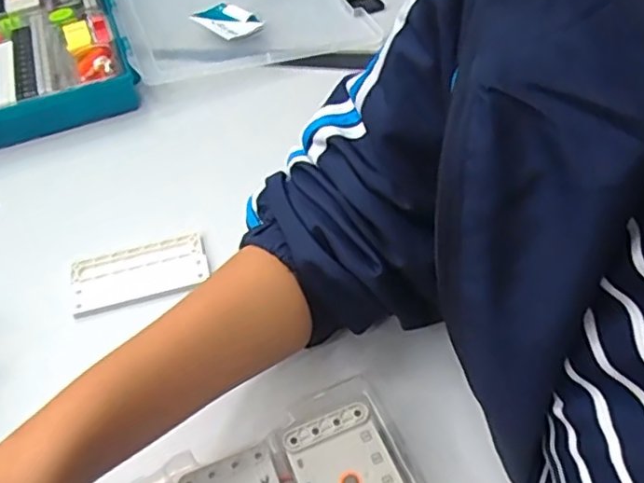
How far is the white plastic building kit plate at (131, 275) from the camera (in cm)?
47.3
